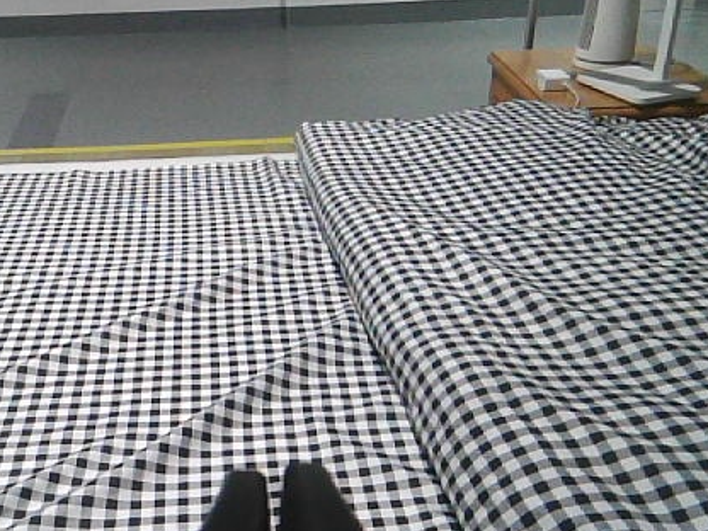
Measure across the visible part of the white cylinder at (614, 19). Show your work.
Actual size ≈ 11.5 cm
Endpoints: (584, 15), (636, 22)
Size in the image = √((636 − 584)² + (22 − 15)²) = 52 px
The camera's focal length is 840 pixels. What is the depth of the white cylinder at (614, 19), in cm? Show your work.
Distance from the camera = focal length × actual size ÷ size in the image = 840 × 11.5 ÷ 52 = 185.8 cm
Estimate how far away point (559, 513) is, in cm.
61.1
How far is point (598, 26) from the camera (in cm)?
191.1
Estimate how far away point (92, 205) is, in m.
1.351
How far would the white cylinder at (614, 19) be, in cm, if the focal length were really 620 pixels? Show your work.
Distance from the camera = focal length × actual size ÷ size in the image = 620 × 11.5 ÷ 52 = 137.1 cm
